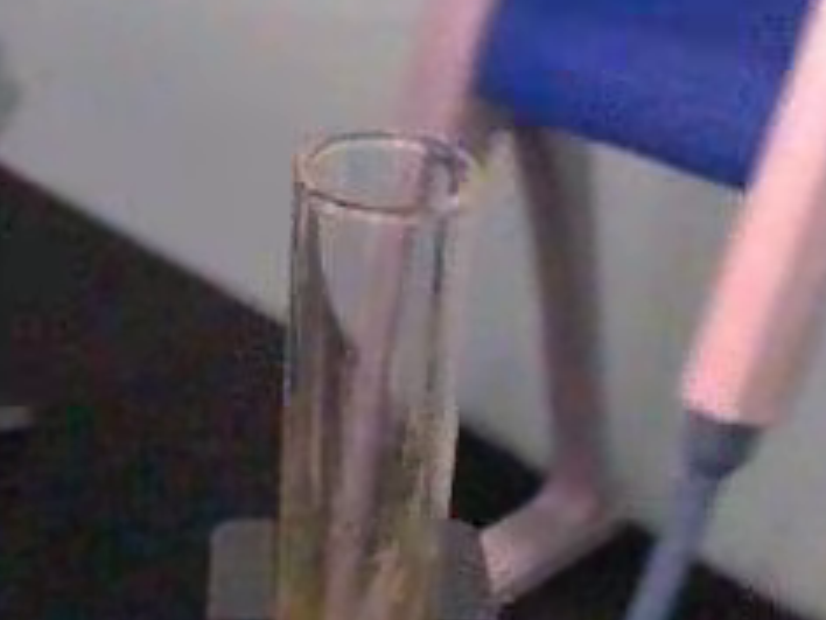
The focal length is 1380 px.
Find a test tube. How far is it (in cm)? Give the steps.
Pixel: (348, 232)
Edges: (280, 482), (444, 494)
Apparent size = √((444 − 280)² + (494 − 482)²) = 164 px
Actual size ≈ 1.5 cm
Distance = focal length × actual size ÷ apparent size = 1380 × 1.5 ÷ 164 = 12.6 cm
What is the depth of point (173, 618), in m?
0.487
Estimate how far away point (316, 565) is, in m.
0.131
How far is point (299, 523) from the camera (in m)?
0.131
